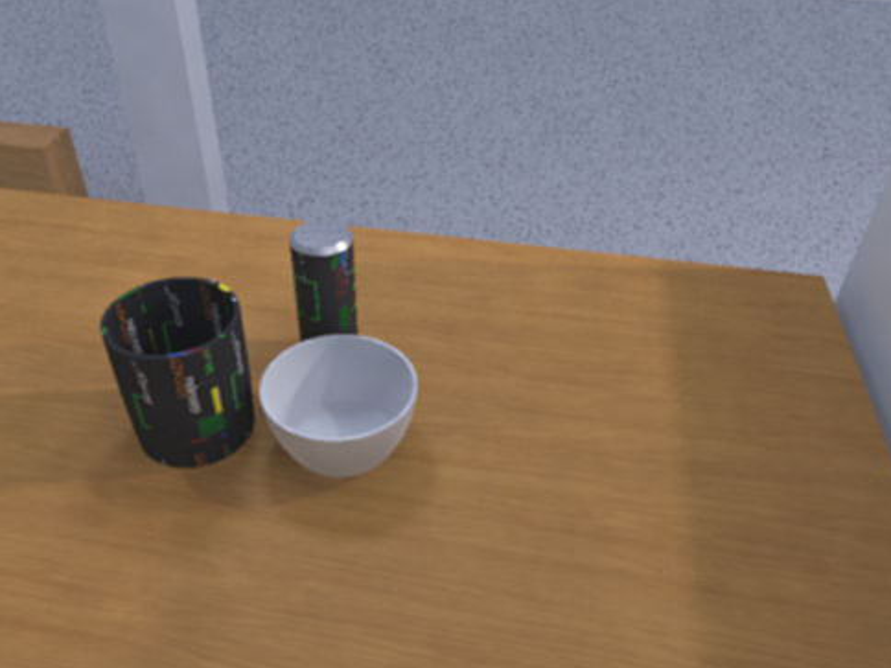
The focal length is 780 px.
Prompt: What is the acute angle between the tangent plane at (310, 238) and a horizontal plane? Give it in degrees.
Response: 2°

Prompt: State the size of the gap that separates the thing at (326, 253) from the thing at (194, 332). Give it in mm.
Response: 61 millimetres

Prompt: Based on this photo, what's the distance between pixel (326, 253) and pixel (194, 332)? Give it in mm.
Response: 133 millimetres

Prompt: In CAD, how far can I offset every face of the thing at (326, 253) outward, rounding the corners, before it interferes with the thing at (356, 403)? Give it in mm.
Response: 17 millimetres

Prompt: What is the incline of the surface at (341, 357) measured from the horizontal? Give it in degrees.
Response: 78°

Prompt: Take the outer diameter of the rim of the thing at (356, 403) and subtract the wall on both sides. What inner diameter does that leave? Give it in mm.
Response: 118 millimetres

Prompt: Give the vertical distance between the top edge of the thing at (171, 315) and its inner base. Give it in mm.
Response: 114 millimetres

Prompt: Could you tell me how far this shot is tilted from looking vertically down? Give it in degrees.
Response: 52°

